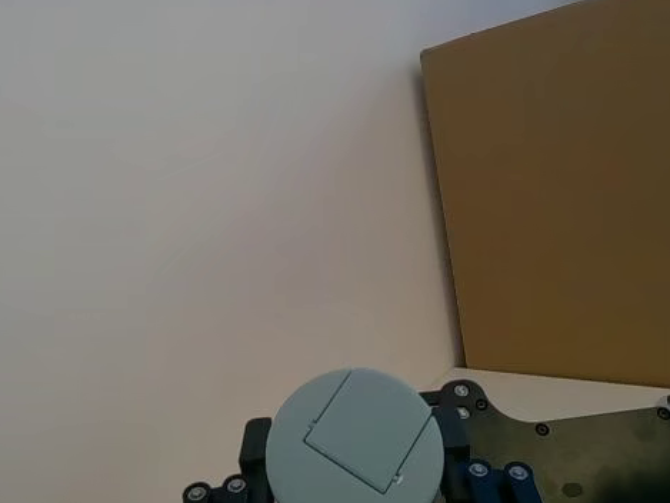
Operator: Where along the depth axis is the brown cardboard box near x=615, y=202, counting from the camera?
Robot: 75.0cm.
Operator: Estimate depth: the surface at x=225, y=27.
Robot: 60.1cm.
Operator: How far away from the viewer does the surface at x=36, y=110 sit?
Robot: 45.1cm.
Operator: depth of the surface at x=133, y=323
Robot: 51.1cm.
Operator: Is it more than 200cm from the camera to the surface at x=590, y=349?
Robot: No.
Operator: Seen from the camera, which is farther off, the surface at x=613, y=39 or the surface at x=159, y=339?
Robot: The surface at x=613, y=39.
